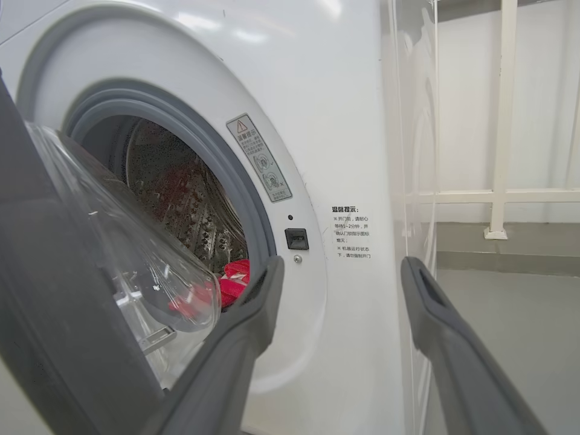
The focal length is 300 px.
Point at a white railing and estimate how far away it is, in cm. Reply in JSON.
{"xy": [504, 195], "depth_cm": 101.6}
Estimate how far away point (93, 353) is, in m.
0.123
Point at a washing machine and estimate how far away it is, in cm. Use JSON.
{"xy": [262, 94], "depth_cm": 22.1}
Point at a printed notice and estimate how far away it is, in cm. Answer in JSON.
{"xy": [350, 225], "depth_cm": 23.8}
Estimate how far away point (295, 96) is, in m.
0.212
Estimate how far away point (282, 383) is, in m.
0.366
